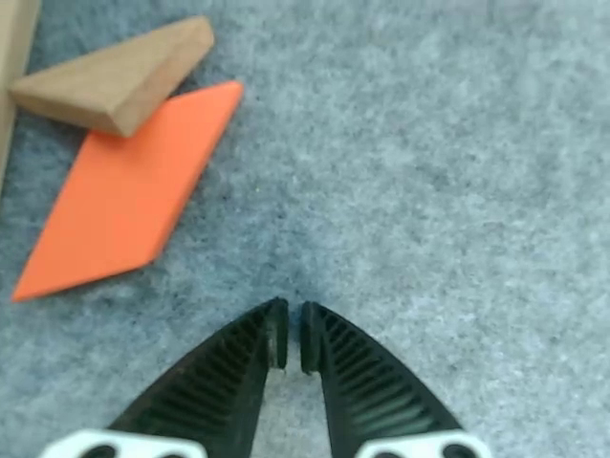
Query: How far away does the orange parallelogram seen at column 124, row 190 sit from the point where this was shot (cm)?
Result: 10 cm from the camera.
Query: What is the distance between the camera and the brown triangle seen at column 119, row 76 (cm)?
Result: The depth is 9 cm.
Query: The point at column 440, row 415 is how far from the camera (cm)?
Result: It's 8 cm away.
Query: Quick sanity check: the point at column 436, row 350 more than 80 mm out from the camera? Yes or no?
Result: yes
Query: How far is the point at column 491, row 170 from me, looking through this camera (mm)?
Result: It's about 113 mm away.
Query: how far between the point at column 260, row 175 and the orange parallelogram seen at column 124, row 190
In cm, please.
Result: The distance is about 3 cm.
